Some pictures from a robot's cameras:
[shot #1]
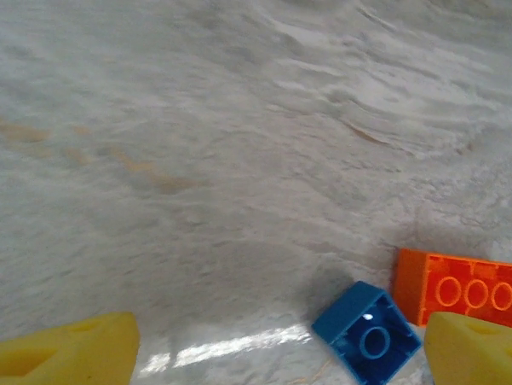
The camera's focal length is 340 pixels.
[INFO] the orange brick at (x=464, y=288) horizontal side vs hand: Right
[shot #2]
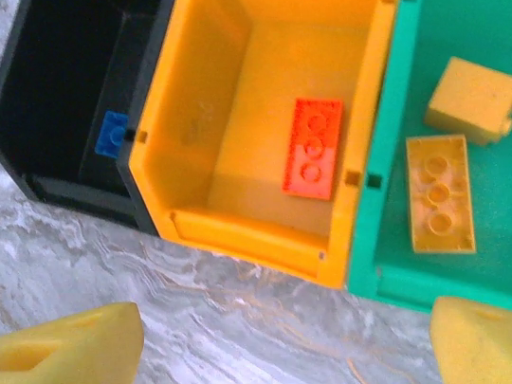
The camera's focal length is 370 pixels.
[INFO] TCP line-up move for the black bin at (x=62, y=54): 15.9 cm left and 3.9 cm up
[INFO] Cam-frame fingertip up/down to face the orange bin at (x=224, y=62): Up
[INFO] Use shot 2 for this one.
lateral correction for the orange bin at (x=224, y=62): 3.9 cm left
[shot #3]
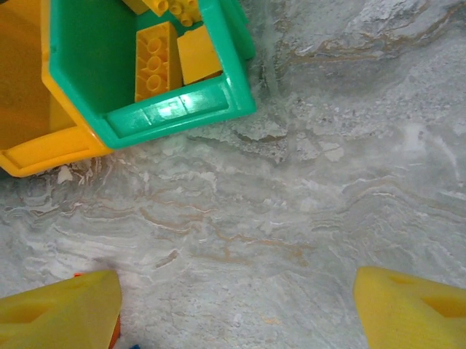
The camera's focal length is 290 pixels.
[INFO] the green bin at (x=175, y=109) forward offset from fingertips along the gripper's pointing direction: 12.1 cm
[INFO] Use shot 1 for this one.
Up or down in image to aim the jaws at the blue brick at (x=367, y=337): Down
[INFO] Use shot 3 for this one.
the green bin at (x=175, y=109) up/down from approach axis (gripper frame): 3.1 cm up
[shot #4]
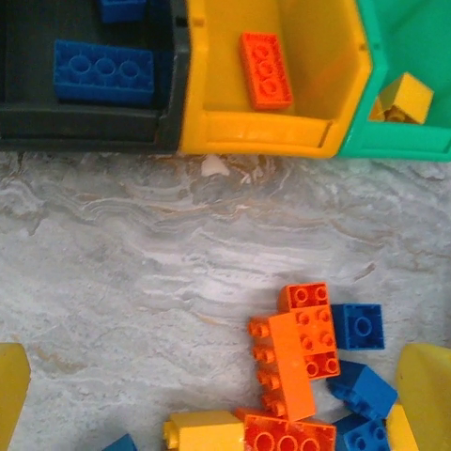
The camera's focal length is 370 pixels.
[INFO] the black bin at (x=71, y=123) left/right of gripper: Left
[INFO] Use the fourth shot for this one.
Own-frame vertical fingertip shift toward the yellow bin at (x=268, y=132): Up
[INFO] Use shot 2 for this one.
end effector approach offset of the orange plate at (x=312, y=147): 15.6 cm
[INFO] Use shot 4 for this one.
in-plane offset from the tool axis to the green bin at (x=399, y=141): 14.8 cm right and 0.8 cm up
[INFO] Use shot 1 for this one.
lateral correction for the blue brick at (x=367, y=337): Right
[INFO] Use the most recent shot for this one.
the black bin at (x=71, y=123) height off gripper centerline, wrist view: 3.3 cm up
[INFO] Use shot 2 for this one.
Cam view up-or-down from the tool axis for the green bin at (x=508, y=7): Up
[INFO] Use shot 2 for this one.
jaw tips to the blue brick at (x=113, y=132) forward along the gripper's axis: 18.6 cm
